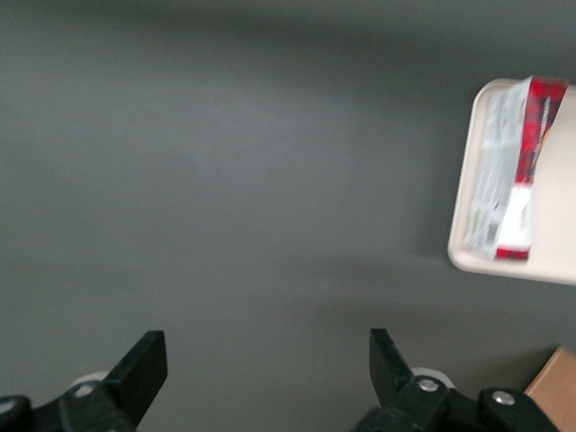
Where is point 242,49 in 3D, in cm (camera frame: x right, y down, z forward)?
(-6.9, -24.5, 49.6)

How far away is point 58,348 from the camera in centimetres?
56.8

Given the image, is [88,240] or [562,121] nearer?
[562,121]

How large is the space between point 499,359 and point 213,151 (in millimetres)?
532

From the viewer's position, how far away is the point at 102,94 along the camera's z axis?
0.516 metres

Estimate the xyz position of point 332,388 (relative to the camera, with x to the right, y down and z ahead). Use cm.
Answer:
(6.6, 26.3, 54.6)

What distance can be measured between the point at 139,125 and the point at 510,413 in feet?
1.797

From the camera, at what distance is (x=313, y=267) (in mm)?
526

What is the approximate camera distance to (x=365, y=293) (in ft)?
1.726

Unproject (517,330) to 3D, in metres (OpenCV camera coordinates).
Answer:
(0.340, 0.165, 0.519)

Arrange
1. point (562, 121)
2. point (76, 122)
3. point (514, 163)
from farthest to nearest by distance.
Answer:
point (76, 122), point (562, 121), point (514, 163)

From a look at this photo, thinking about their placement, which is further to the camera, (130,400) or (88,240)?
(88,240)

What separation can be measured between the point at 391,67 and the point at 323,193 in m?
0.199

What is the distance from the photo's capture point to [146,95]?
51.2cm

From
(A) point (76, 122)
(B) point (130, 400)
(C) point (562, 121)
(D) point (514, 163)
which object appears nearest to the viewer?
(B) point (130, 400)

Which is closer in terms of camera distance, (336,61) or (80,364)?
(336,61)

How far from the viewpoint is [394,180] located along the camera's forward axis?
50.5 cm

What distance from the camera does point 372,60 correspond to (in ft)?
1.602

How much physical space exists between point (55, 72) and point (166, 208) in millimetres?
259

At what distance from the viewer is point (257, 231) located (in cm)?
52.5

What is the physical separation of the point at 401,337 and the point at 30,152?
63.7 cm

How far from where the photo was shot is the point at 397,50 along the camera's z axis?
1.590 feet

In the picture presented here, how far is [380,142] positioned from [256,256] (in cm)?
24.7
